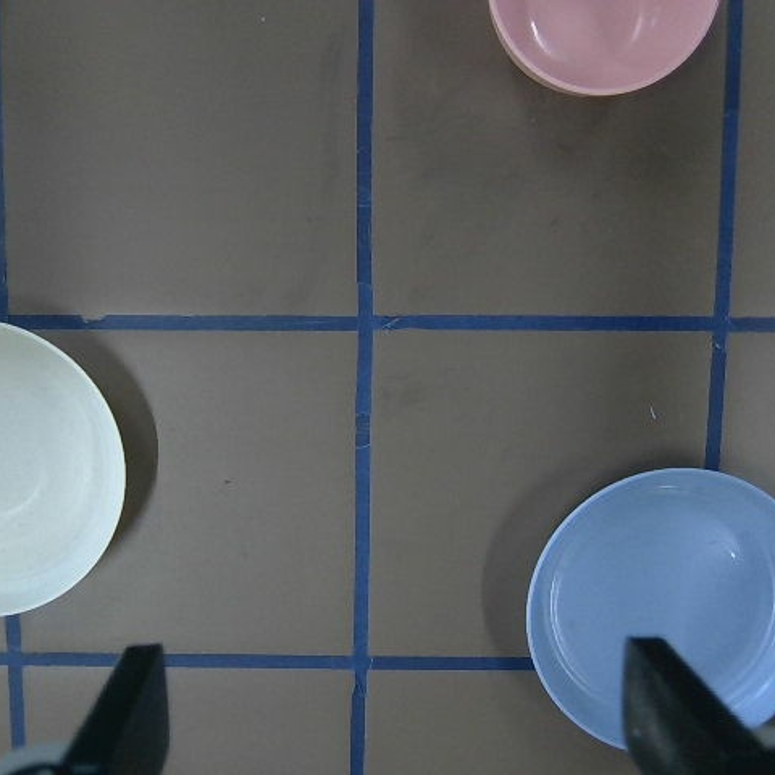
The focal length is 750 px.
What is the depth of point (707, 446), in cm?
51.2
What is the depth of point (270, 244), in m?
0.502
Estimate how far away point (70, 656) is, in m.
0.537
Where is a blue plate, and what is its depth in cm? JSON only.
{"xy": [683, 556], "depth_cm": 51.5}
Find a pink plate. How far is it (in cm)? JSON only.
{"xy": [580, 47], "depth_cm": 47.9}
